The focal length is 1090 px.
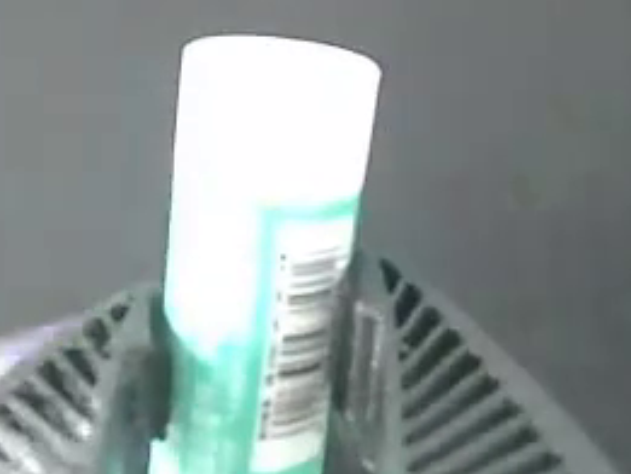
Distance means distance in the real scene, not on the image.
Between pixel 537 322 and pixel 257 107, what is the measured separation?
0.16m

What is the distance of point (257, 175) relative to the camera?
12.0cm

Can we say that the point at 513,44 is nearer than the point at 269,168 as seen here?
No

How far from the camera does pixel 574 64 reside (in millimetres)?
274

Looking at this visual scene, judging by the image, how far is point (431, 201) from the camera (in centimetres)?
28.1

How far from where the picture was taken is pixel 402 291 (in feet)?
0.41

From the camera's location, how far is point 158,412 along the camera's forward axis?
12.8 cm

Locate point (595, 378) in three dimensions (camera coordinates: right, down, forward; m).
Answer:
(0.063, 0.032, 0.251)

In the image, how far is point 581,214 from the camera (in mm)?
263

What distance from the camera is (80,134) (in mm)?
338

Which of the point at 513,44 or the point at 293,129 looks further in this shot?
the point at 513,44

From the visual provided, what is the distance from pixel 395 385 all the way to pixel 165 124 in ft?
0.74

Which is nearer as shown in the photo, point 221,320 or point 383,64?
point 221,320

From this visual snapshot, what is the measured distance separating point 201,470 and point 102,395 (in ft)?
0.07

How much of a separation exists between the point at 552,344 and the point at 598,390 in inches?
0.57

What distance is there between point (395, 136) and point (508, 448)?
192 mm

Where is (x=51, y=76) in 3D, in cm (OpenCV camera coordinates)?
(-8.5, -5.2, 35.0)

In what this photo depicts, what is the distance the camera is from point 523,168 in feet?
0.89

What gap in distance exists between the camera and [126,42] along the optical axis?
13.44 inches

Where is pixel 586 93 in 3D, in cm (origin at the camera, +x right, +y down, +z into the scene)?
(6.7, -3.6, 27.1)

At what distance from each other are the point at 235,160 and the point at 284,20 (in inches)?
8.09
